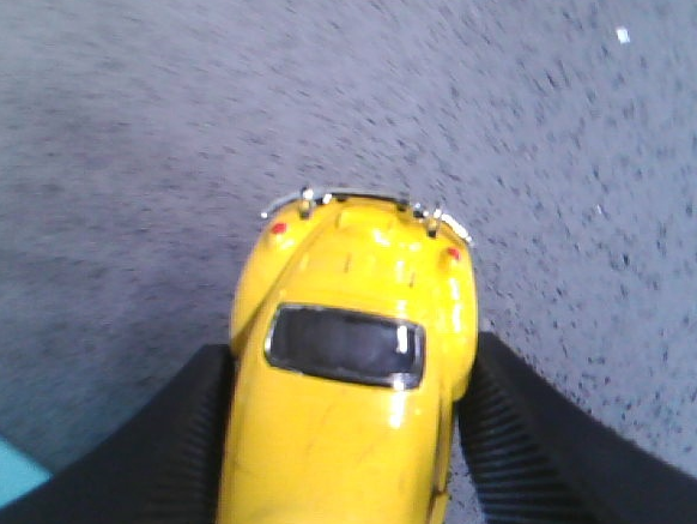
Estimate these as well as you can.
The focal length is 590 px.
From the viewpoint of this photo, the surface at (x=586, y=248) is 23.1 centimetres away.
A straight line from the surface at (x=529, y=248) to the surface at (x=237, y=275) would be 12.6 centimetres long.
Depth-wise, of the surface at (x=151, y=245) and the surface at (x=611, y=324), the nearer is the surface at (x=611, y=324).
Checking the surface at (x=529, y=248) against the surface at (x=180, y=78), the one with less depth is the surface at (x=529, y=248).
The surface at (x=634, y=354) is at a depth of 22.7 centimetres.
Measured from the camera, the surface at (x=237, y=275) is 26.3 centimetres away.
